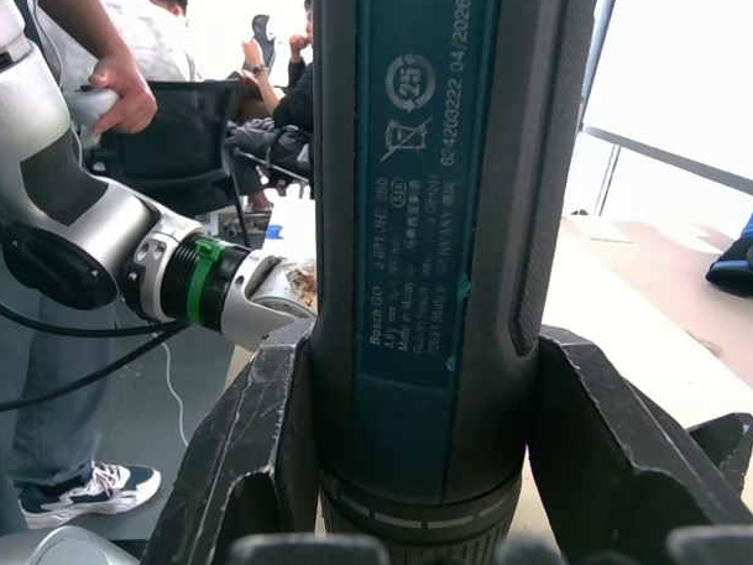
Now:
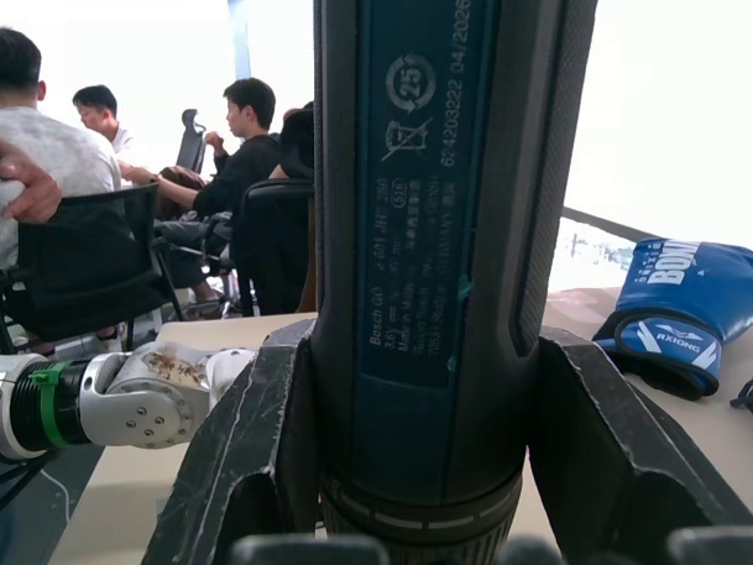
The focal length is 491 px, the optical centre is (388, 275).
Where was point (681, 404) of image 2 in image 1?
out of view
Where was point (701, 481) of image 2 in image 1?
on the gripper
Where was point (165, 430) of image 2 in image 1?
hidden
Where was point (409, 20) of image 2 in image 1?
on the gripper
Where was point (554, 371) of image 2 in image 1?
on the gripper
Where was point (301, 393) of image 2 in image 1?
on the gripper
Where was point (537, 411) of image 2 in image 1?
on the gripper
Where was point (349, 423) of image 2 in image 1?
on the gripper
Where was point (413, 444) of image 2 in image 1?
on the gripper
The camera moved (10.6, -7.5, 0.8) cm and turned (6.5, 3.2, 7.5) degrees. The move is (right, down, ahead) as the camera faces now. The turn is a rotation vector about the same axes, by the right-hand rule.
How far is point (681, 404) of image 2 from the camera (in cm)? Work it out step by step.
Match in image 1: out of view, so can't triangulate
Depth ≈ 49.4 cm
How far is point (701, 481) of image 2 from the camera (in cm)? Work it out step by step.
Match in image 1: it moves with the camera, so can't triangulate
Depth ≈ 5.6 cm
